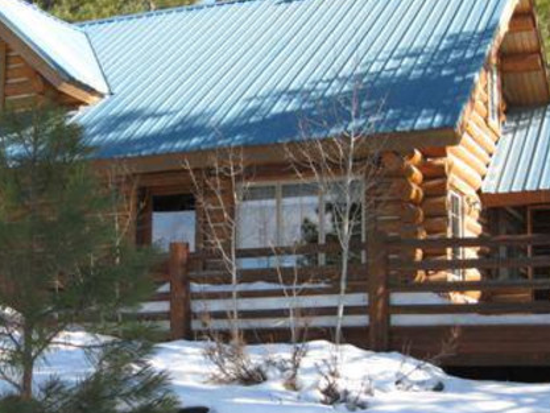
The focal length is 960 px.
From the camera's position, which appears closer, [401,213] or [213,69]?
[401,213]

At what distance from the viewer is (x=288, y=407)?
7.30 meters

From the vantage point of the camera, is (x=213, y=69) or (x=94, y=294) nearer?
(x=94, y=294)

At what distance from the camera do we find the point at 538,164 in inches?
649

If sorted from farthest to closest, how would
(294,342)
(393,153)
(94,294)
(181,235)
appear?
(181,235), (393,153), (294,342), (94,294)

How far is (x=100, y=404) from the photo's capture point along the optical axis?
543 cm

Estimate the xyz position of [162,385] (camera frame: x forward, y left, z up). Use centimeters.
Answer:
(566, 67, -107)

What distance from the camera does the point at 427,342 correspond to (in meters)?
11.0

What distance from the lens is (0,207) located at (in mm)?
5598

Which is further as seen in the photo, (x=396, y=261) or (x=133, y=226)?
(x=133, y=226)

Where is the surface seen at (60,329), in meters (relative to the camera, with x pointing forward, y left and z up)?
(5.59, 1.27, -0.72)

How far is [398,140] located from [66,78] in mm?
5950

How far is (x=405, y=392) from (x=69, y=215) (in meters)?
4.60

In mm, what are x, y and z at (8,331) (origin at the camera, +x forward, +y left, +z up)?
(5553, 1560, -733)

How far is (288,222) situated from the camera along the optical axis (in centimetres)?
1409

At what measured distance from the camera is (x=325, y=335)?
11.6m

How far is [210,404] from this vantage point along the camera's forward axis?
7520 millimetres

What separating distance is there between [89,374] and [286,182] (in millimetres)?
8482

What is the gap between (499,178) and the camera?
1630 cm

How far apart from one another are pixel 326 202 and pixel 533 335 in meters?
4.17

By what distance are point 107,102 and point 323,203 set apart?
466cm

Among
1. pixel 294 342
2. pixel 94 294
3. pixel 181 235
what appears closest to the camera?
pixel 94 294

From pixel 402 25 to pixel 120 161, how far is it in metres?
5.48
